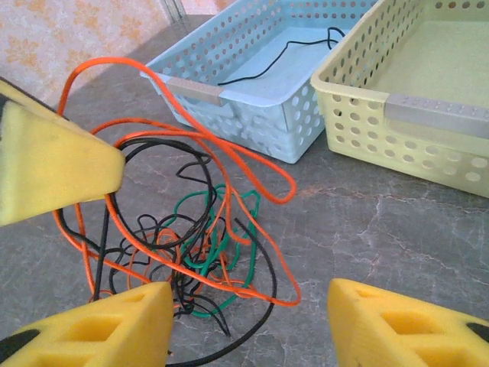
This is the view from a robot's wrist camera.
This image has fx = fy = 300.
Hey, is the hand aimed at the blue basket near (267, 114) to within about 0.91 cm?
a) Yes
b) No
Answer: b
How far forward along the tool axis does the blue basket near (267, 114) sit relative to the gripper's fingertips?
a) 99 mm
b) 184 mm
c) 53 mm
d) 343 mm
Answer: b
